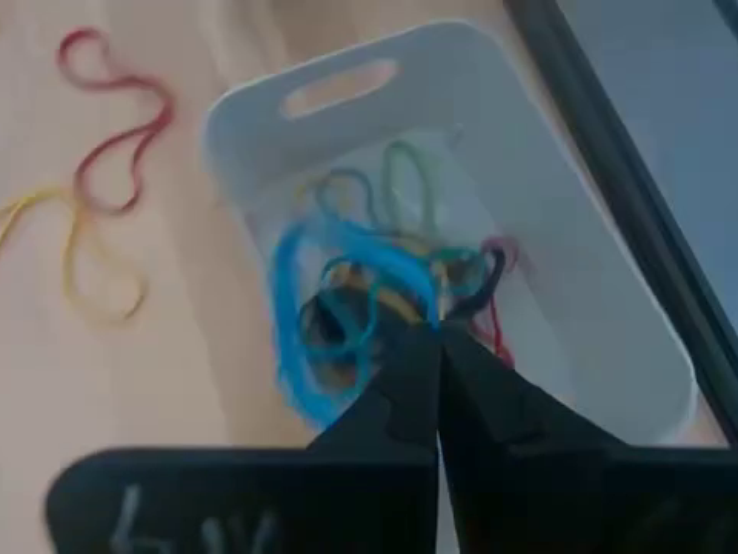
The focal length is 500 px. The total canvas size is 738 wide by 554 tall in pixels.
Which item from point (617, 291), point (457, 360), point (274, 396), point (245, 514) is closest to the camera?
point (245, 514)

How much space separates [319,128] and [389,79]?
41 millimetres

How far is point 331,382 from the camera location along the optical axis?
8.52 inches

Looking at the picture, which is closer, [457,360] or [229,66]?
[457,360]

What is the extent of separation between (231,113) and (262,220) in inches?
3.08

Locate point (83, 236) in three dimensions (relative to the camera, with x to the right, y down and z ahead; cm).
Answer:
(-15.0, -2.1, 26.5)

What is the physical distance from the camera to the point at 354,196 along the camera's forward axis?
0.28m

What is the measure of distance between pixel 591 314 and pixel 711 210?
0.465ft

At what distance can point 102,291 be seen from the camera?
0.845 ft

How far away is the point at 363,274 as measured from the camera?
0.785 ft

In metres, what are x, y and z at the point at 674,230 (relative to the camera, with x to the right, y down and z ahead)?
(0.182, -0.028, 0.292)

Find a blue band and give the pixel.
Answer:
[291, 308]

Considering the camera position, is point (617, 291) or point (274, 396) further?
point (274, 396)

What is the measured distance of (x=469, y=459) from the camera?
0.07m

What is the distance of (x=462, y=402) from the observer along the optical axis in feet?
0.26

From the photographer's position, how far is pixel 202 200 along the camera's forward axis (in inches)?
10.83

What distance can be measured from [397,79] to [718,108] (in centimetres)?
23.4

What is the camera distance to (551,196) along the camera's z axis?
0.22m
